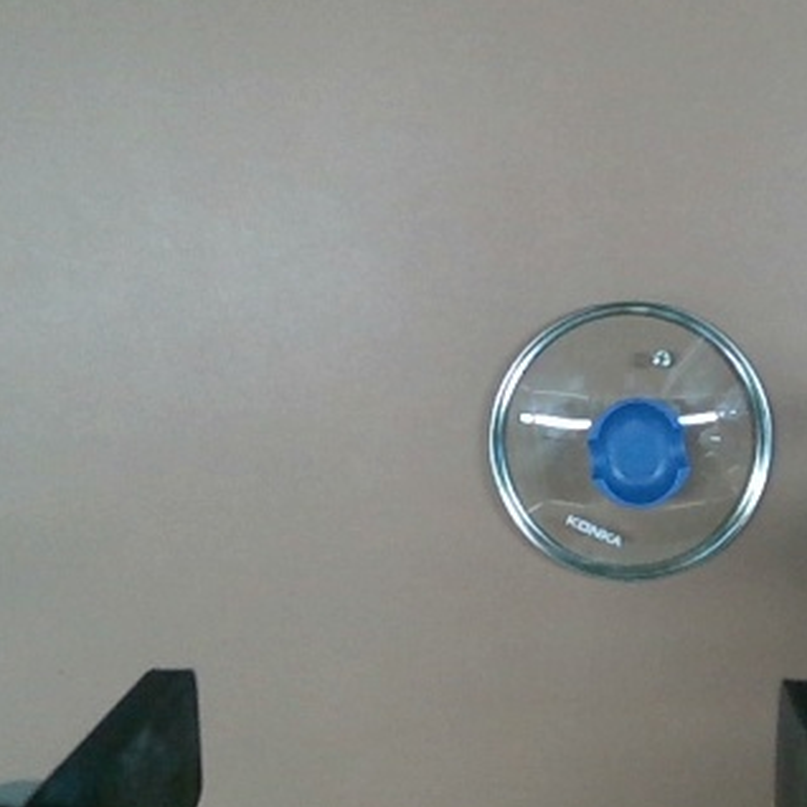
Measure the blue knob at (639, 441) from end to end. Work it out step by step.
Actual size ≈ 6.1 cm
Edge pixels: (639, 399), (639, 506)
Size in pixels = 506 - 399 = 107 px
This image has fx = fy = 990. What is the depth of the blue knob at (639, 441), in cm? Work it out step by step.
Depth = focal length × actual size / size in pixels = 990 × 6.1 / 107 = 56.4 cm
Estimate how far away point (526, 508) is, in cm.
61.3
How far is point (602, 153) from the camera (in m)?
0.607
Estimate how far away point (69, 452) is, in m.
0.608
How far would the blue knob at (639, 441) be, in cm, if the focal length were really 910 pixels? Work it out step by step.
Depth = focal length × actual size / size in pixels = 910 × 6.1 / 107 = 51.9 cm
